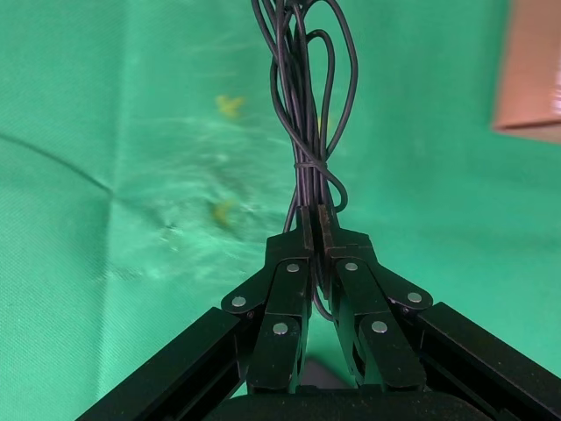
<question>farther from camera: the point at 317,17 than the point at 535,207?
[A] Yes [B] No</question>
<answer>B</answer>
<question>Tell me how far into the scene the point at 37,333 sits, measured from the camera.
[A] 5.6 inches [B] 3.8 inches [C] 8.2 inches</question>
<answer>C</answer>
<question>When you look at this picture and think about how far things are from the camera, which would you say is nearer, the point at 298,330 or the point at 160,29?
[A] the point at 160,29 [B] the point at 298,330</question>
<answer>B</answer>
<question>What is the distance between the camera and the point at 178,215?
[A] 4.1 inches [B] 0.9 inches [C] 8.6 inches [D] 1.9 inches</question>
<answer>C</answer>
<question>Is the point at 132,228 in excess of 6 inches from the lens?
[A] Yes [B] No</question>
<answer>A</answer>
